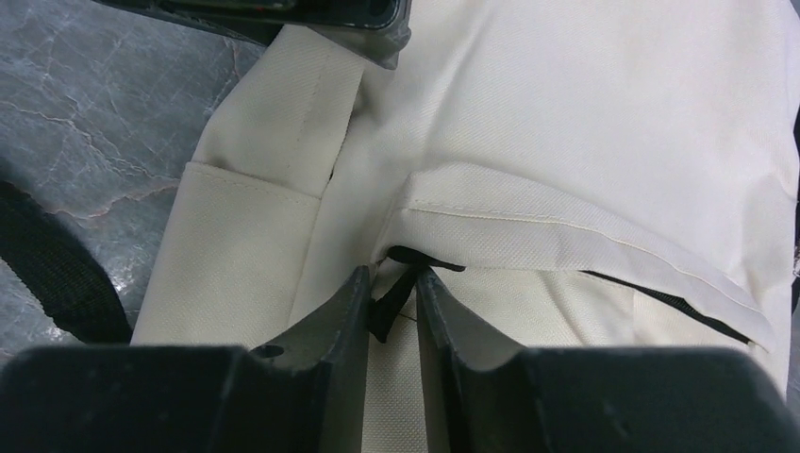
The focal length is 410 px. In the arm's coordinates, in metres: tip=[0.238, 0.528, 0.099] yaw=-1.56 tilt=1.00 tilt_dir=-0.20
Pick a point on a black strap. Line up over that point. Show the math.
Black strap: pixel (65, 278)
Where the gripper would land: (393, 273)
Offset right in the image ≈ -0.133 m
Offset up in the image ≈ -0.004 m
Image right, in the arm's axes = (cos(yaw), sin(yaw)) = (cos(-1.56), sin(-1.56)) = (0.011, -1.000)
Image up, in the arm's axes = (-sin(yaw), cos(yaw)) = (1.000, 0.011)
Move = offset right * image right + offset up * image up = -0.133 * (0.011, -1.000) + (-0.004) * (1.000, 0.011) = (-0.005, 0.133) m
Goal = tip + move = (0.238, 0.528) + (-0.005, 0.133) = (0.233, 0.661) m
Distance to move = sqrt((-0.005)^2 + 0.133^2) = 0.133 m
Lined up already (within 0.02 m)? 0.133 >= 0.02, so no
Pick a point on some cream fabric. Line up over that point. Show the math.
Cream fabric: pixel (568, 143)
Where the gripper would land: (393, 273)
Offset right in the image ≈ 0.095 m
Offset up in the image ≈ 0.061 m
Image right, in the arm's axes = (cos(yaw), sin(yaw)) = (cos(-1.56), sin(-1.56)) = (0.011, -1.000)
Image up, in the arm's axes = (-sin(yaw), cos(yaw)) = (1.000, 0.011)
Move = offset right * image right + offset up * image up = 0.095 * (0.011, -1.000) + 0.061 * (1.000, 0.011) = (0.062, -0.094) m
Goal = tip + move = (0.238, 0.528) + (0.062, -0.094) = (0.300, 0.434) m
Distance to move = sqrt(0.062^2 + (-0.094)^2) = 0.113 m
Lined up already (within 0.02 m)? 0.113 >= 0.02, so no
